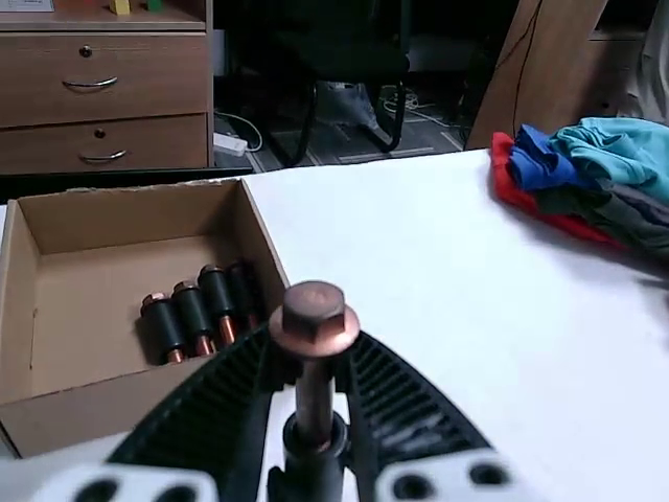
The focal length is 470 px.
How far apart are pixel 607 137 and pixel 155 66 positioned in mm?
991

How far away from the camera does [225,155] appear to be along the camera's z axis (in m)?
1.87

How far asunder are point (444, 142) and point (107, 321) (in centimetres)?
212.9

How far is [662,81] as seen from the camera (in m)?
1.60

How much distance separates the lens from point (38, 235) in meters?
0.39

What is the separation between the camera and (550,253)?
45.5cm

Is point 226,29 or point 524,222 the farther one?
point 226,29

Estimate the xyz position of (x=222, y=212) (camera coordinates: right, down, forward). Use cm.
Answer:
(-10.4, -3.5, 43.1)

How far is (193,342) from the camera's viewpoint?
32.6 centimetres

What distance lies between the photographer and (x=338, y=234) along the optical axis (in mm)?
437

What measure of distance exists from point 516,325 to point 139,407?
0.28 m

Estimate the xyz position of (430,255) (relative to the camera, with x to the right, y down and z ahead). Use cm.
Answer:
(8.6, 0.4, 42.7)

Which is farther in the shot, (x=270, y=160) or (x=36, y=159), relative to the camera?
(x=270, y=160)

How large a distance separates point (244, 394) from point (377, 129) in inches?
89.93

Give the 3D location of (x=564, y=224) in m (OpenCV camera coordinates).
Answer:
(0.226, -0.026, 0.466)

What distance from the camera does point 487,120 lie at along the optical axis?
206.4 cm

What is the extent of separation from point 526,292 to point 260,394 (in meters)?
0.35

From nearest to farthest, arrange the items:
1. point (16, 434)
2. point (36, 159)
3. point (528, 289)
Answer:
point (16, 434) → point (528, 289) → point (36, 159)

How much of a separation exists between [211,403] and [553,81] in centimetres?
190.1

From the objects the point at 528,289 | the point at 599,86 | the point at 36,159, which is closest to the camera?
the point at 528,289

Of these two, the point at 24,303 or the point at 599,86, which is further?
the point at 599,86

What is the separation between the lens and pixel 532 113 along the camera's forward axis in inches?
71.52

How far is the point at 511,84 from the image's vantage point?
1.89 m
